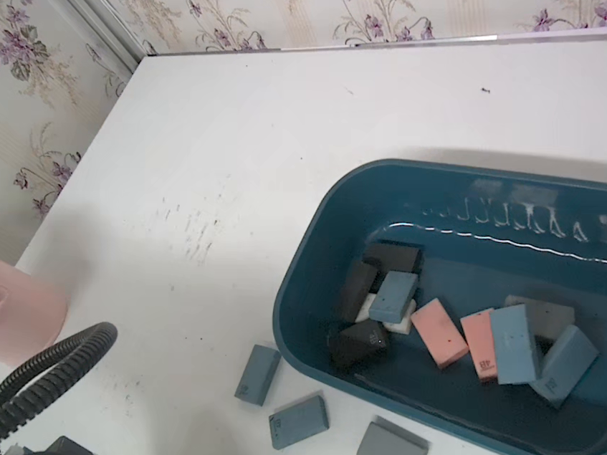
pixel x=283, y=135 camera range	21.6 in
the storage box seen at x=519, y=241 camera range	13.7 in
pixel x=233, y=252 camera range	19.4 in
